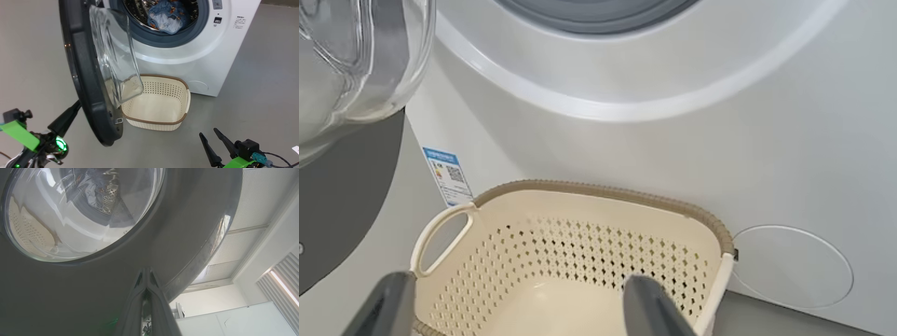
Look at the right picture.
Find the depth of the blue label sticker located at (449, 177).
706 millimeters
Of the point at (886, 26) and the point at (516, 16), which sits deeper in the scene?
the point at (516, 16)
Which has the larger depth value, the point at (891, 181) or the point at (843, 310)?
the point at (843, 310)
Of the point at (521, 273) and the point at (823, 99), which one is farther from the camera?
the point at (521, 273)
